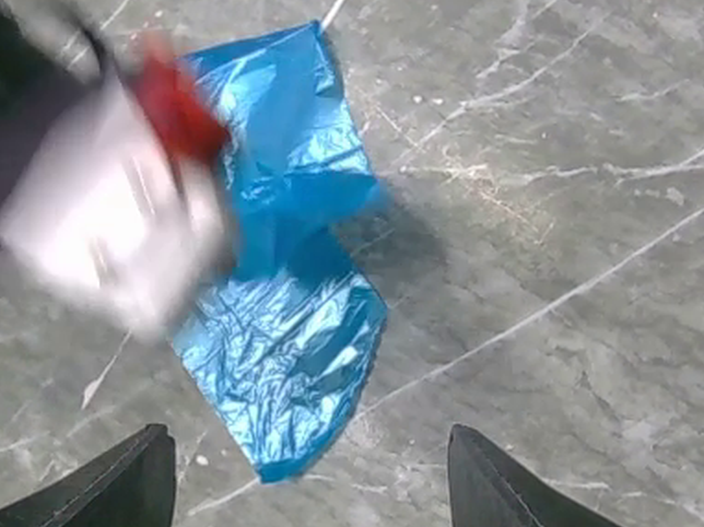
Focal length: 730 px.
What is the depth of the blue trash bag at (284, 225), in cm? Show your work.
True size: about 24.4 cm
Opposite edges: (271, 482), (295, 29)
Apparent size = sqrt((295 - 271)^2 + (482 - 29)^2) = 454 px
Depth = focal length * true size / apparent size = 730 * 24.4 / 454 = 39.2 cm
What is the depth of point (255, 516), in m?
0.399
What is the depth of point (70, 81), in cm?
23.3
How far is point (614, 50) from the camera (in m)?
0.333
